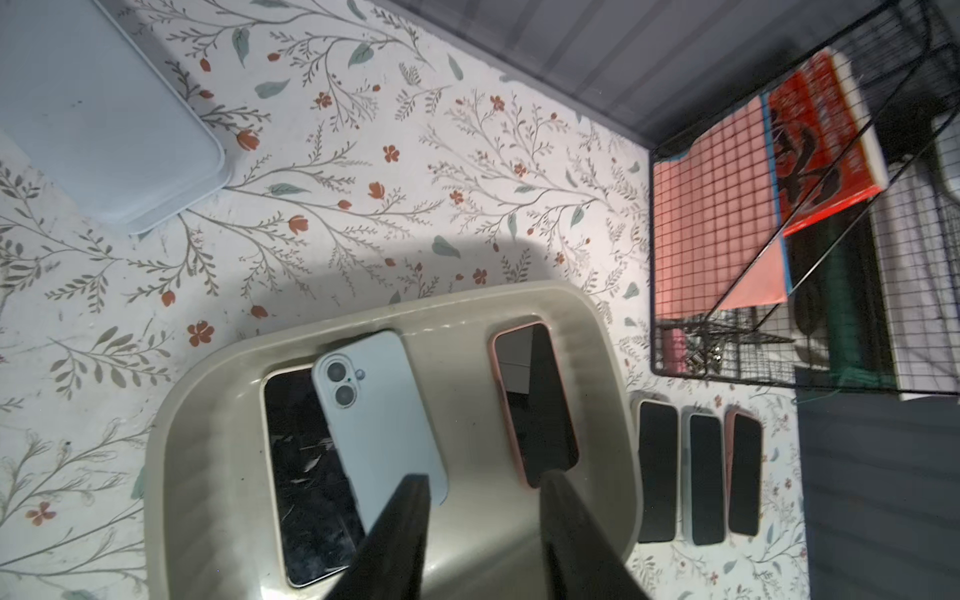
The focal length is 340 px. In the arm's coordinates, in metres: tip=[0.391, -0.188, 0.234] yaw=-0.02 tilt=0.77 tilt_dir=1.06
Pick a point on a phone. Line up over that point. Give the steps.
Phone: at (365, 382)
Going straight down, the gripper lands at: (375, 412)
Offset right in the picture ≈ -0.009 m
Offset up in the picture ≈ 0.023 m
Picture right, in the arm's axes = (cos(yaw), sin(yaw)) = (cos(-0.02), sin(-0.02)) = (1.000, -0.020)
Picture up, in the arm's axes = (-sin(yaw), cos(yaw)) = (0.020, 1.000)
Move = offset right * picture right + offset up * picture up = -0.009 * (1.000, -0.020) + 0.023 * (0.020, 1.000) = (-0.009, 0.023) m
New position = tip + move = (0.391, -0.188) + (-0.009, 0.023) = (0.382, -0.165) m
Distance to move = sqrt((-0.009)^2 + 0.023^2) = 0.025 m
Lined up before the move (within 0.02 m)? 0.025 >= 0.02, so no
